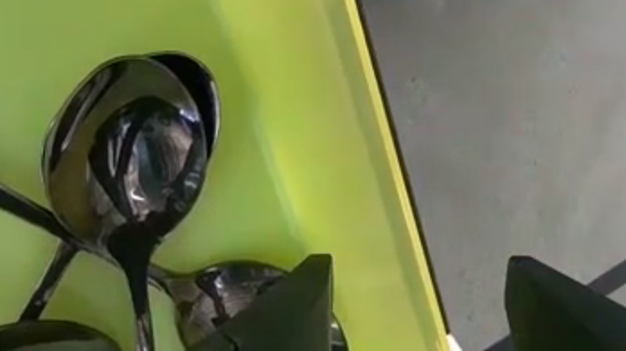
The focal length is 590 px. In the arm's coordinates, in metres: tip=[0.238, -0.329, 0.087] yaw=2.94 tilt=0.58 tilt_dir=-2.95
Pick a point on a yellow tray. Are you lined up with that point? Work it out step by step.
Yellow tray: at (349, 119)
Where the gripper would land: (260, 207)
Error right in the image ≈ 0.003 m
Error up in the image ≈ 0.028 m
Image right, in the arm's axes = (cos(yaw), sin(yaw)) = (cos(2.94), sin(2.94)) = (-0.980, 0.200)
Image up, in the arm's axes = (-sin(yaw), cos(yaw)) = (-0.200, -0.980)
Move = error right × image right + error up × image up = 0.003 × (-0.980, 0.200) + 0.028 × (-0.200, -0.980) = (-0.009, -0.027) m
New position = tip + move = (0.238, -0.329) + (-0.009, -0.027) = (0.229, -0.356) m
Length of the move = √((-0.009)² + (-0.027)²) = 0.028 m
Lined up (within 0.02 m)? 0.028 ≥ 0.02, so no
